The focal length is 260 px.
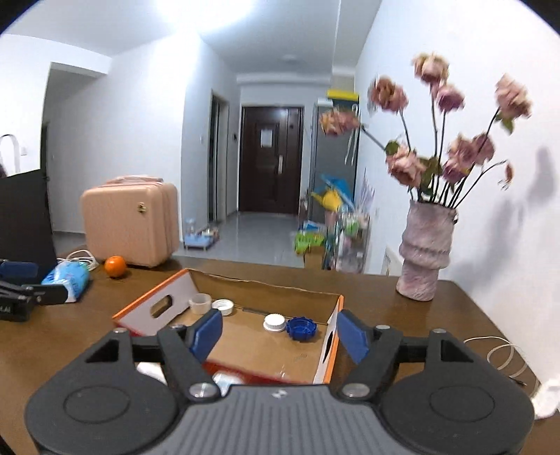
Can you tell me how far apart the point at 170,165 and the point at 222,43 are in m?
1.834

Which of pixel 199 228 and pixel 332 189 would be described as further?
pixel 199 228

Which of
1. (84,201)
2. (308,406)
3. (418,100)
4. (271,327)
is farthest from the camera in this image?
(418,100)

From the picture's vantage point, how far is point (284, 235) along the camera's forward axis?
3.708m

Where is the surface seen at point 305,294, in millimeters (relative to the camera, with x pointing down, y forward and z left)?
(76, 471, -43)

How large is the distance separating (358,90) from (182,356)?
11.156ft

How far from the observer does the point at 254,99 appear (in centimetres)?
422.1

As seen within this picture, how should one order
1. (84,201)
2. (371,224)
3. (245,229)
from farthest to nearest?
(245,229), (371,224), (84,201)

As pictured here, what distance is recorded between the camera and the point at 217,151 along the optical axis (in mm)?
3796

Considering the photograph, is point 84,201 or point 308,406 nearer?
point 308,406

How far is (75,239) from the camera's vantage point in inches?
111.30

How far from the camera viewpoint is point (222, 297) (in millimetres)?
524

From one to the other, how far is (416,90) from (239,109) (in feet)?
13.248

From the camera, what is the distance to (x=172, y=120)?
8.067 feet

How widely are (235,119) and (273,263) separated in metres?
2.969

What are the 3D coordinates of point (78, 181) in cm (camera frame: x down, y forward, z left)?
(-100.9, 277.3, 288.3)

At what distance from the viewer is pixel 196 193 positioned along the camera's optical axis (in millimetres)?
3212

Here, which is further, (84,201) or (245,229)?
(245,229)

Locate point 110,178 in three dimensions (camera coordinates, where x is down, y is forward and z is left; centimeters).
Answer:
(-95.1, 272.7, 219.3)

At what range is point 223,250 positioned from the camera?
3.010 m

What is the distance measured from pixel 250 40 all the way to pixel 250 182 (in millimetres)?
2693

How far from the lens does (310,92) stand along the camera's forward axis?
406.8cm

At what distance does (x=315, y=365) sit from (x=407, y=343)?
0.324m
